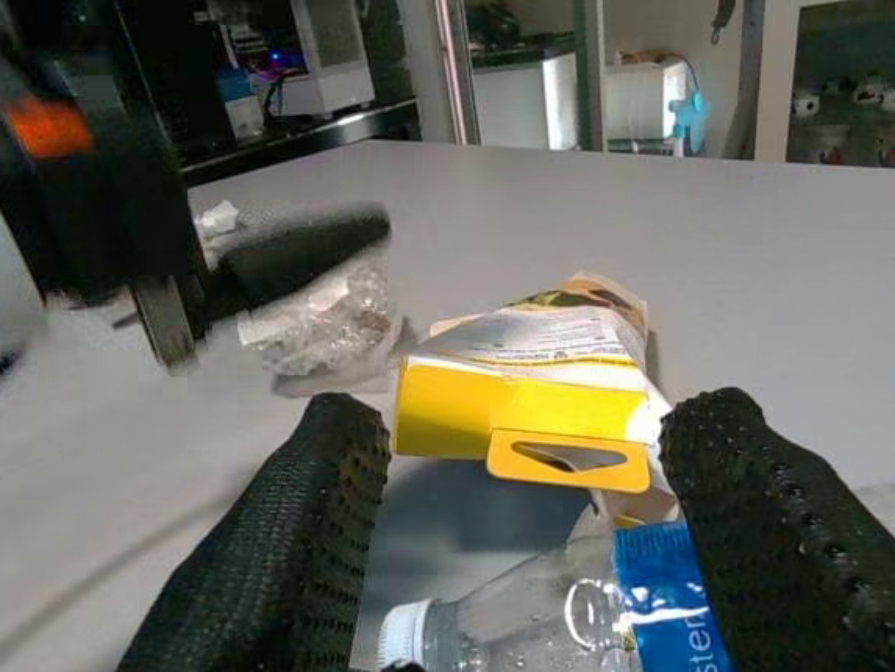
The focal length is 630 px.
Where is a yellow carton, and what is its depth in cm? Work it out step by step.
Pixel: (534, 386)
Edges: (405, 360), (653, 388)
Size in pixels = sqrt((653 - 405)^2 + (388 - 360)^2) = 250 px
Physical size: about 8.2 cm
Distance = focal length * physical size / size in pixels = 630 * 8.2 / 250 = 20.7 cm
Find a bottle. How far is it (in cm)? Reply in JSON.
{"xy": [592, 641], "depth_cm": 15.7}
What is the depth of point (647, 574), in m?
0.15
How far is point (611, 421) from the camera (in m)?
0.20
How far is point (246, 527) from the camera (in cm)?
6.6
